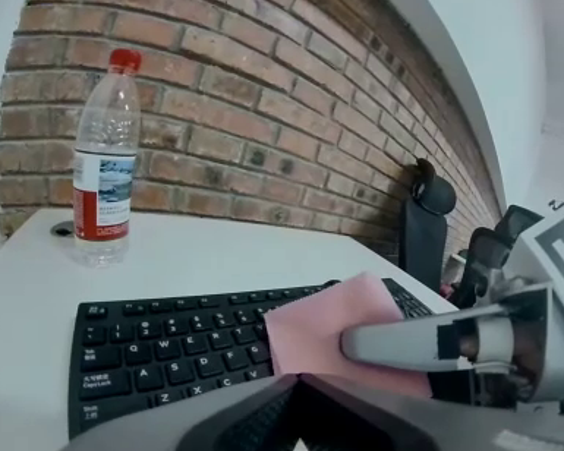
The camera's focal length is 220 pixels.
the bottle at (106, 154)–the spot at (232, 271) distance:
20.3 cm
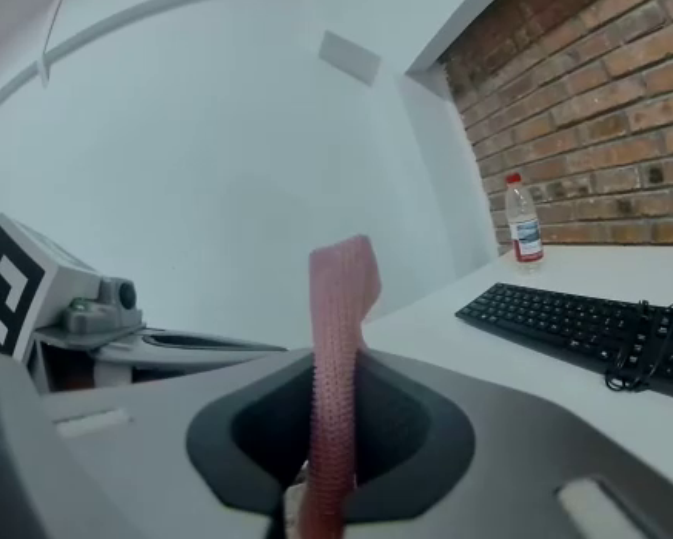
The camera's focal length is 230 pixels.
the cloth at (336, 387)–the spot at (231, 185) distance:
73.1 cm
